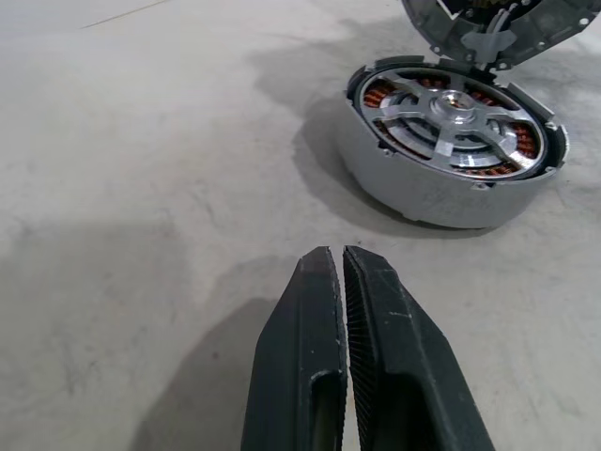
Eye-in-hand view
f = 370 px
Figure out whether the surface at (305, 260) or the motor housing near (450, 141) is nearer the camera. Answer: The surface at (305, 260) is closer to the camera.
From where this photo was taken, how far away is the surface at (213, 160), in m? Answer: Estimated at 0.163 metres.
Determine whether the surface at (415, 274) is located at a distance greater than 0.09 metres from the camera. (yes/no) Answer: yes
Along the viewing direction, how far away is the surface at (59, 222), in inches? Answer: Around 5.2 inches.
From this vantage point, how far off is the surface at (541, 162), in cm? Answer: It's 14.4 centimetres away.
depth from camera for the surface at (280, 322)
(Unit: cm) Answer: Roughly 6.8 centimetres from the viewpoint.
